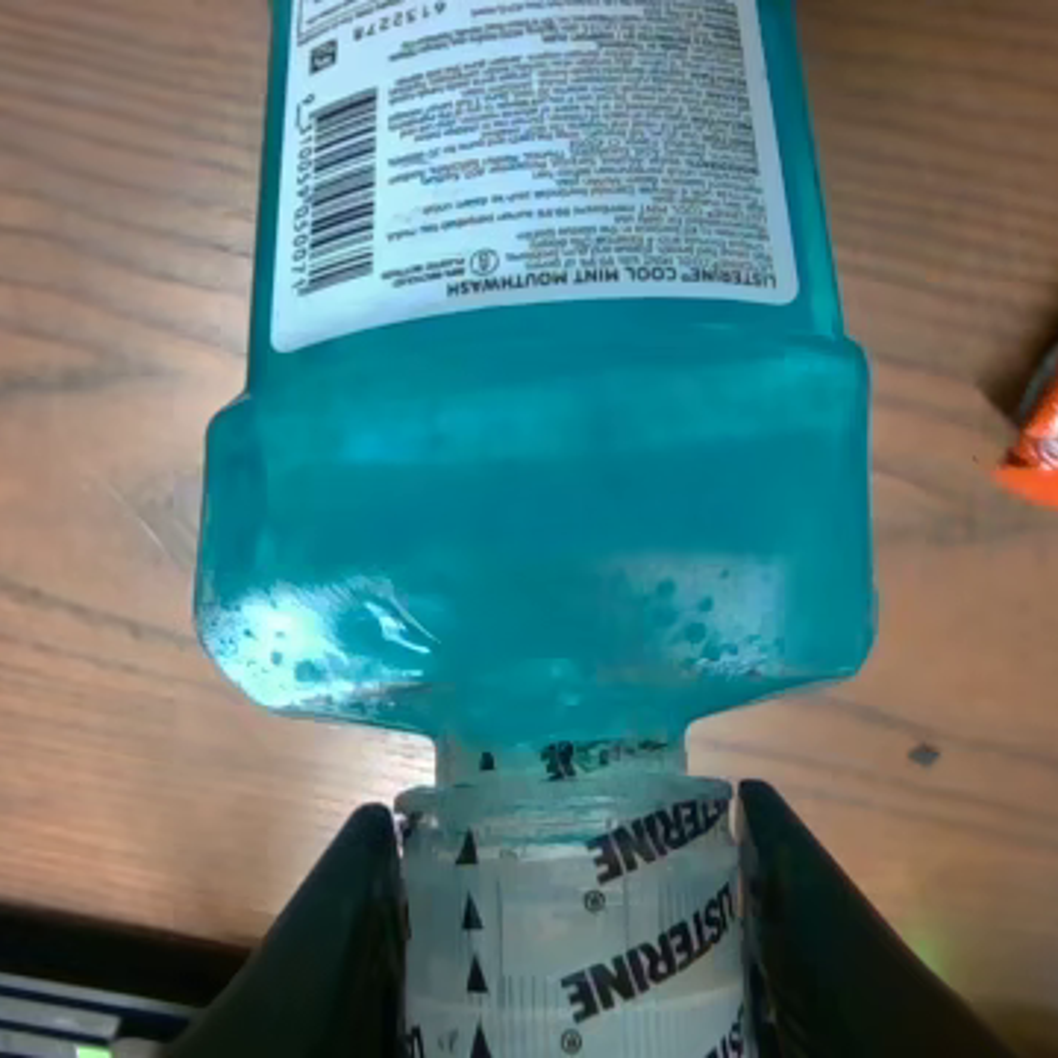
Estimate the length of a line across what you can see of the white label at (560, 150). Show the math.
True span: about 5.7 cm
Endpoints: (284, 176), (773, 131)
Apparent span = sqrt((773 - 284)^2 + (176 - 131)^2) = 491 px
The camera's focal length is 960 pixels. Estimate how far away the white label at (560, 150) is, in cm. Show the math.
Depth = focal length * true span / apparent span = 960 * 5.7 / 491 = 11.1 cm
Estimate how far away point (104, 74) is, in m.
0.175
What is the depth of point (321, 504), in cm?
9.2
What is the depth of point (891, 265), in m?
0.179
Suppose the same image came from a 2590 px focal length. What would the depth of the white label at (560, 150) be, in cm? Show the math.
Depth = focal length * true span / apparent span = 2590 * 5.7 / 491 = 30.1 cm
